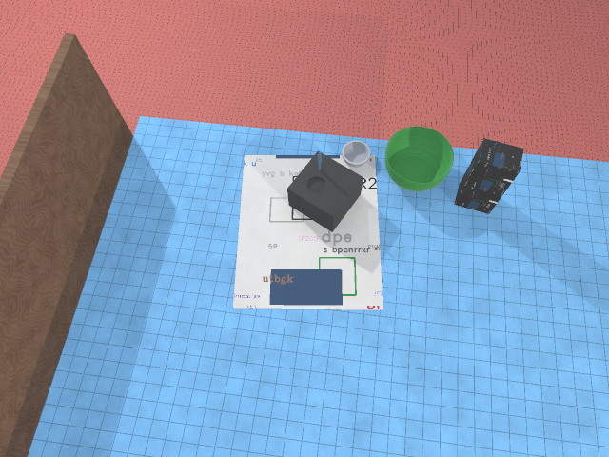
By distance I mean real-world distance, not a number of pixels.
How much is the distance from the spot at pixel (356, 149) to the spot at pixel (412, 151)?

about 123 millimeters

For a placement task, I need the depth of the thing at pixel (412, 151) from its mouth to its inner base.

about 72 millimeters

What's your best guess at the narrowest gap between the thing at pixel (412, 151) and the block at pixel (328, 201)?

about 59 millimeters

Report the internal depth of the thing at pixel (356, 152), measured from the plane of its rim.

about 19 millimeters

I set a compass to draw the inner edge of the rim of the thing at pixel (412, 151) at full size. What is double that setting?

about 136 millimeters

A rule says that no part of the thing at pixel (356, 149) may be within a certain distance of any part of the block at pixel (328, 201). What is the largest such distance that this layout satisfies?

about 41 millimeters

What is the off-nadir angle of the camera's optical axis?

about 25°

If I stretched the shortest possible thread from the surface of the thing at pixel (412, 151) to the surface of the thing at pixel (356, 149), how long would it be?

about 37 millimeters

